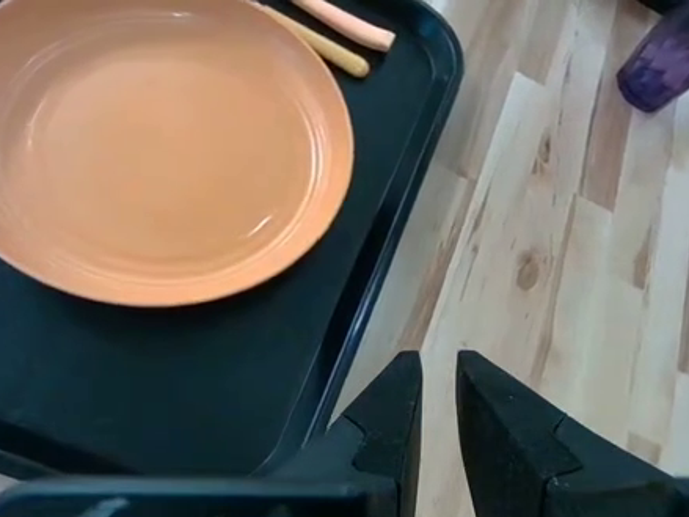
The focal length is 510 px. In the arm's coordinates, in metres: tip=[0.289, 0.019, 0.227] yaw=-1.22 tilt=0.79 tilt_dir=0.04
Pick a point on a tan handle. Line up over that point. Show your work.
Tan handle: at (371, 36)
Where the gripper would land: (307, 456)
Error right in the image: about 0.029 m
Error up in the image: about 0.338 m
Image right, in the arm's axes = (cos(yaw), sin(yaw)) = (cos(-1.22), sin(-1.22)) = (0.344, -0.939)
Image up, in the arm's axes = (-sin(yaw), cos(yaw)) = (0.939, 0.344)
Move = error right * image right + error up * image up = 0.029 * (0.344, -0.939) + 0.338 * (0.939, 0.344) = (0.327, 0.089) m
New position = tip + move = (0.289, 0.019) + (0.327, 0.089) = (0.616, 0.108) m
Distance to move = sqrt(0.327^2 + 0.089^2) = 0.339 m
Lined up before moving (within 0.02 m)? 0.339 >= 0.02, so no
